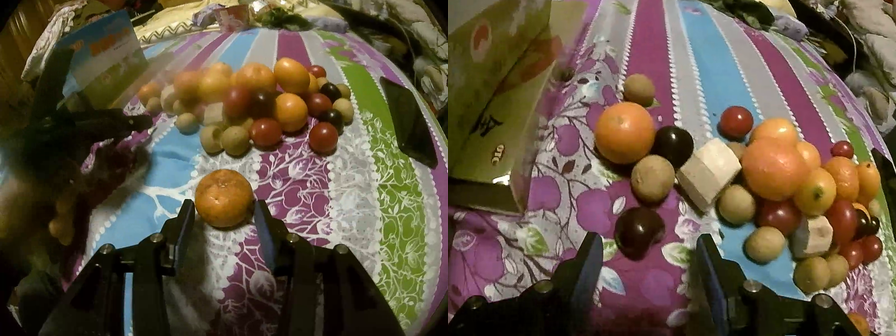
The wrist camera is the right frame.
Q1. Looking at the large orange located at x=624, y=132, how wide is it?
A1. 33 mm.

Q2. Measure the width of the dark plum located at x=640, y=230 from the image.
A2. 26 mm.

Q3. How far does the camera sit from the large orange located at x=624, y=132?
A3. 128 mm.

Q4. From the camera, how far is the dark plum located at x=640, y=230?
A4. 117 mm.

